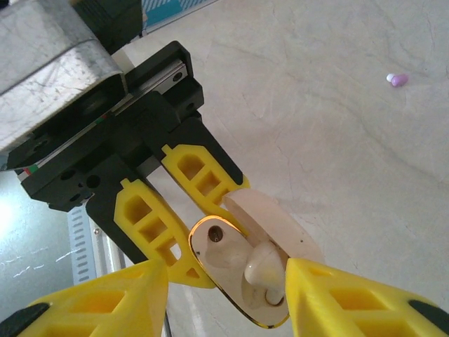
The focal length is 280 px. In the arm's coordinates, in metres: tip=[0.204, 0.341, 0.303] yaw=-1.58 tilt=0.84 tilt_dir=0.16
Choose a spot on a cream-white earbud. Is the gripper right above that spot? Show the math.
Cream-white earbud: at (264, 270)
Spot straight below the gripper: (235, 274)
Offset right in the image ~ 0.012 m
Offset up in the image ~ 0.001 m
Image right, in the arm's axes = (cos(yaw), sin(yaw)) = (cos(-1.58), sin(-1.58)) = (-0.009, -1.000)
Image up, in the arm's axes = (-sin(yaw), cos(yaw)) = (1.000, -0.009)
Move = offset right * image right + offset up * image up = 0.012 * (-0.009, -1.000) + 0.001 * (1.000, -0.009) = (0.001, -0.012) m
Goal = tip + move = (0.204, 0.341) + (0.001, -0.012) = (0.205, 0.329) m
Length of the move = sqrt(0.001**2 + (-0.012)**2) = 0.012 m
Lined up (within 0.02 m)? 0.012 < 0.02, so yes
